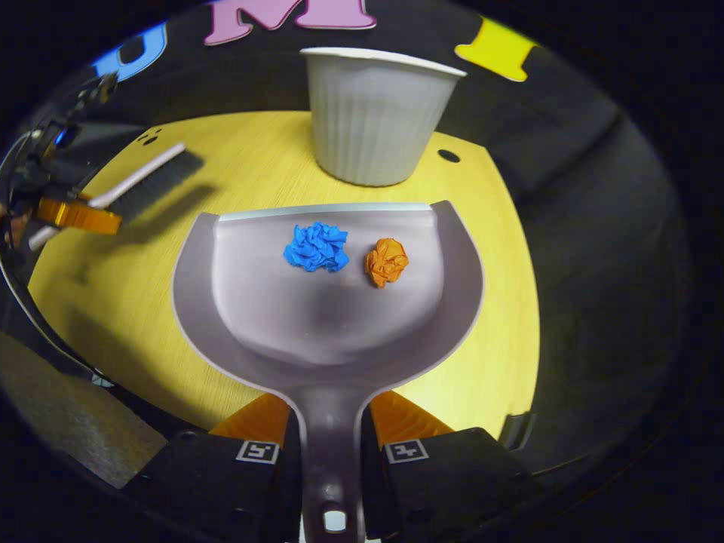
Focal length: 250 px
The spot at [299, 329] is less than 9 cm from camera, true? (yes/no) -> no
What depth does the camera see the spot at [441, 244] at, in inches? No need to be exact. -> ~8 in
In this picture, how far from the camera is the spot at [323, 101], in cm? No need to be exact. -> ~22 cm
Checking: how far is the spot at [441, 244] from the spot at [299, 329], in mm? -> ~140 mm
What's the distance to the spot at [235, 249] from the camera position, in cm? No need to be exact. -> ~19 cm
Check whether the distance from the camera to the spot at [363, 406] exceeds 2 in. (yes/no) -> yes
